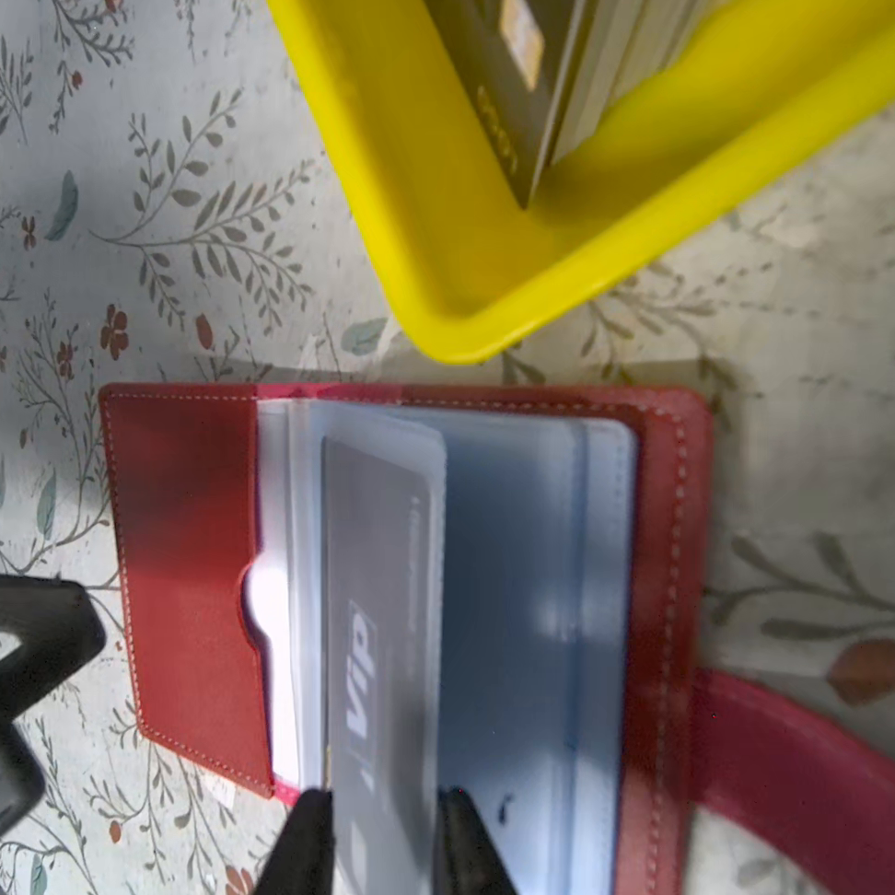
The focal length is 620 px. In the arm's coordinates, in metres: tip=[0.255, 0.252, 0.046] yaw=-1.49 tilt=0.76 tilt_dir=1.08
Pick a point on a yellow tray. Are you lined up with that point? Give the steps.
Yellow tray: pixel (811, 19)
Spot straight below the gripper: (402, 818)
Gap right in the image ≈ 0.046 m
Gap up in the image ≈ 0.107 m
Image right, in the arm's axes = (cos(yaw), sin(yaw)) = (cos(-1.49), sin(-1.49)) = (0.081, -0.997)
Image up, in the arm's axes = (-sin(yaw), cos(yaw)) = (0.997, 0.081)
Move = gap right * image right + gap up * image up = 0.046 * (0.081, -0.997) + 0.107 * (0.997, 0.081) = (0.110, -0.037) m
New position = tip + move = (0.255, 0.252) + (0.110, -0.037) = (0.365, 0.215) m
Length of the move = sqrt(0.110^2 + (-0.037)^2) = 0.116 m
Lined up (within 0.02 m)? 0.116 >= 0.02, so no
